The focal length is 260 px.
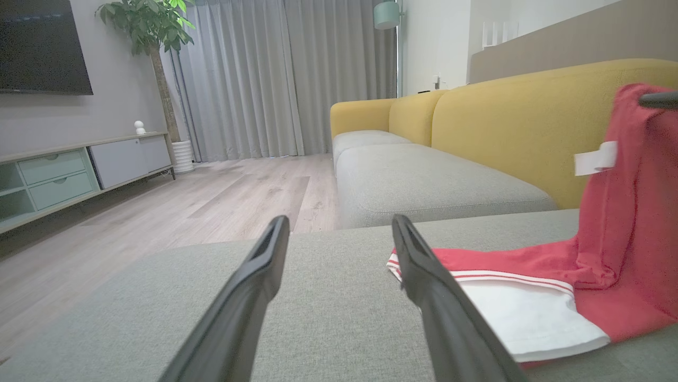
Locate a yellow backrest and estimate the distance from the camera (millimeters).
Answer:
(530,121), 802 millimeters

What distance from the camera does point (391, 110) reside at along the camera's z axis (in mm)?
2639

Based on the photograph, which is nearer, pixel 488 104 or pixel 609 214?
pixel 609 214

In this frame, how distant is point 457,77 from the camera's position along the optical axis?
6.057 ft

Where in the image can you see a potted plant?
(153, 31)

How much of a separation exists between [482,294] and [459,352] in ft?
0.758

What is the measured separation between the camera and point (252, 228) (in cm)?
141.9

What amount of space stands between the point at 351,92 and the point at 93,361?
3.667m

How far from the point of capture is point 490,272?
26.8 cm

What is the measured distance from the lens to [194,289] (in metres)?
0.329

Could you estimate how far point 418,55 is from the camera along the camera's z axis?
102.88 inches

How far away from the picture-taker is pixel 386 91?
3503 millimetres

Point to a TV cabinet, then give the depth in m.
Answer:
[63,174], 1.532 m

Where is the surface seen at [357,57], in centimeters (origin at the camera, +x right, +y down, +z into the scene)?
(23.8, -189.7, 336.0)

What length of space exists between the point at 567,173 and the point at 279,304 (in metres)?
0.810

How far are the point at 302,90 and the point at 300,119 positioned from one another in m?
0.366

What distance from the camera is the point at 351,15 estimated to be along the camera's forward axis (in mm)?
3212

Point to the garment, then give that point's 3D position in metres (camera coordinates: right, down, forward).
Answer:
(530, 297), at (0.180, 0.090, 0.237)

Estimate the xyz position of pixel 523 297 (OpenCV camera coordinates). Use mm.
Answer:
(174, 90, 238)

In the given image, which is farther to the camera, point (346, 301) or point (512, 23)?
point (512, 23)

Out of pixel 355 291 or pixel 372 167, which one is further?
pixel 372 167
